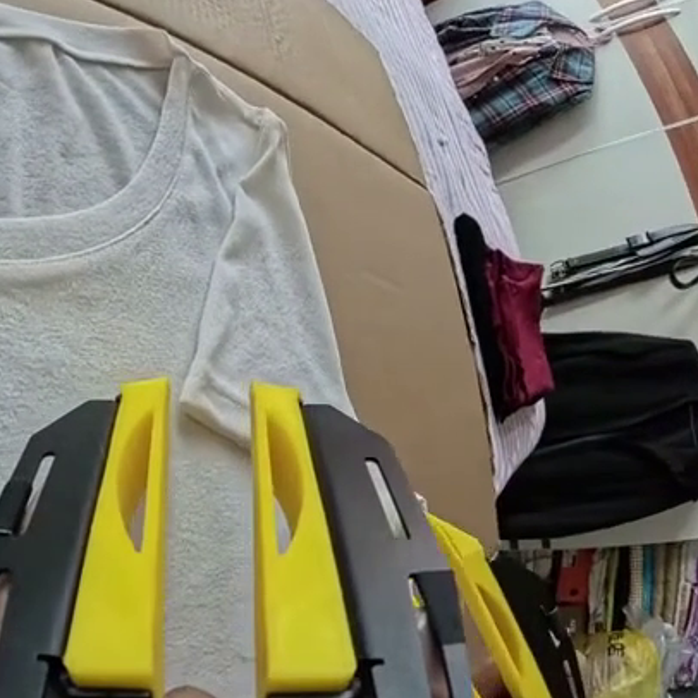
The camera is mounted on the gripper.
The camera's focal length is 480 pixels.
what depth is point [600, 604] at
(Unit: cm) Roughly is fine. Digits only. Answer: 217
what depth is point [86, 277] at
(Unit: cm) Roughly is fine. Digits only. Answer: 21
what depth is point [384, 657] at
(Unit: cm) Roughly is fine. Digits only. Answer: 6
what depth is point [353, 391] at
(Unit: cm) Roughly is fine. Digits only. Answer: 42
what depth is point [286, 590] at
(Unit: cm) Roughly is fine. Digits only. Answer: 7
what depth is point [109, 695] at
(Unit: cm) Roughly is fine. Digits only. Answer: 5
